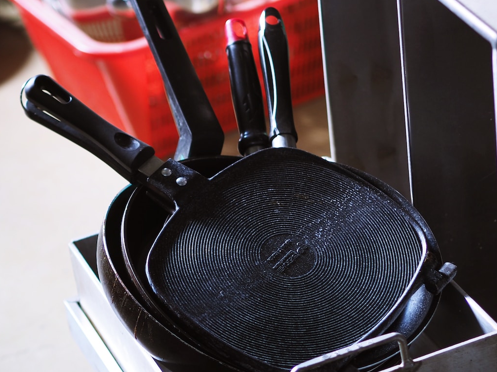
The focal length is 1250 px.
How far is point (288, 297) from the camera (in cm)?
96.9
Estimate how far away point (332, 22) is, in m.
1.15
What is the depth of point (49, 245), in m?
1.57
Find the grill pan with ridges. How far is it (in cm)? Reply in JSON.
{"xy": [252, 213], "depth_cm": 101.1}
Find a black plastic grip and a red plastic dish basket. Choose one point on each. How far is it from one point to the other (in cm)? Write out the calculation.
Black plastic grip: at (178, 80), depth ≈ 109.8 cm
Red plastic dish basket: at (136, 68), depth ≈ 157.2 cm
Gap in the image plane ≈ 7.8 cm
Depth gap = 157.2 − 109.8 = 47.4 cm
Total distance = √(gap in the image plane² + depth gap²) = √(7.8² + 47.4²) = 48.0 cm
